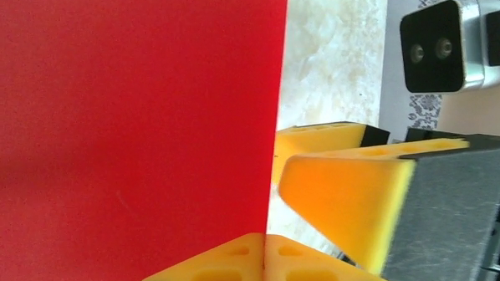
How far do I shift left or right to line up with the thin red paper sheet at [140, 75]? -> Left by 5.7 centimetres
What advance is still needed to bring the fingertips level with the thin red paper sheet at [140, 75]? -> 7.5 centimetres
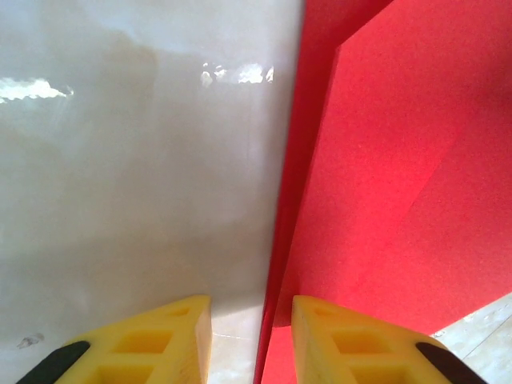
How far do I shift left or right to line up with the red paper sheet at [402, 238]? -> Right by 5.1 centimetres
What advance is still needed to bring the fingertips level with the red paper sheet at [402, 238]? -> 2.1 centimetres
